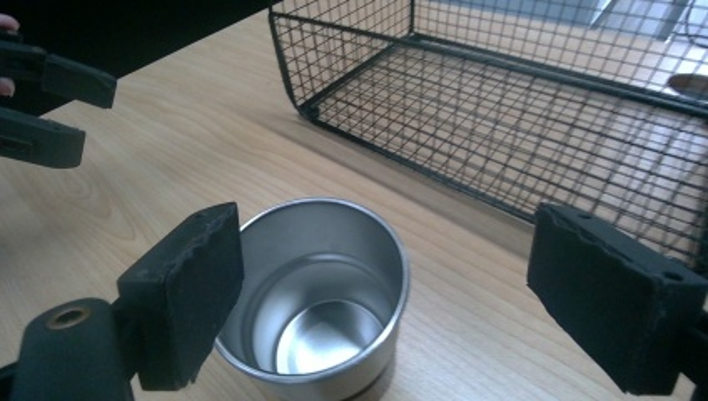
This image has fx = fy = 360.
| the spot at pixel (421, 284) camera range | 223 mm |
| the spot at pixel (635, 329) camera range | 64 mm |
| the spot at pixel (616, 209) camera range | 217 mm |
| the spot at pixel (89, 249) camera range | 264 mm |
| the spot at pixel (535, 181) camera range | 272 mm |
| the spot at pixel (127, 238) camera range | 269 mm |
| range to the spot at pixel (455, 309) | 210 mm |
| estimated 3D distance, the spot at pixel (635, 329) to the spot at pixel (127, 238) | 299 mm |
